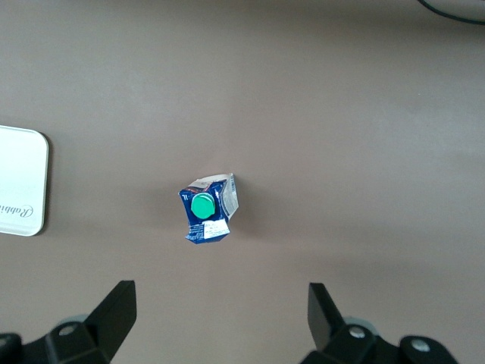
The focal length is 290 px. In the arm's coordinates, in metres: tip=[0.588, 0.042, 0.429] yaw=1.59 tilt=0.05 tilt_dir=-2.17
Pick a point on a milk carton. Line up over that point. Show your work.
Milk carton: at (208, 208)
Where the gripper would land: (245, 194)
Gap right in the picture ≈ -0.045 m
Gap up in the picture ≈ 0.004 m
Picture right, in the arm's axes = (cos(yaw), sin(yaw)) = (cos(1.59), sin(1.59)) = (-0.019, 1.000)
Picture up, in the arm's axes = (-sin(yaw), cos(yaw)) = (-1.000, -0.019)
Move = gap right × picture right + gap up × picture up = -0.045 × (-0.019, 1.000) + 0.004 × (-1.000, -0.019) = (-0.003, -0.045) m
Target = tip + move = (0.588, 0.042) + (-0.003, -0.045) = (0.585, -0.003) m
Distance to move = √((-0.003)² + (-0.045)²) = 0.045 m
Lined up to begin with (within 0.02 m)? 0.045 ≥ 0.02, so no
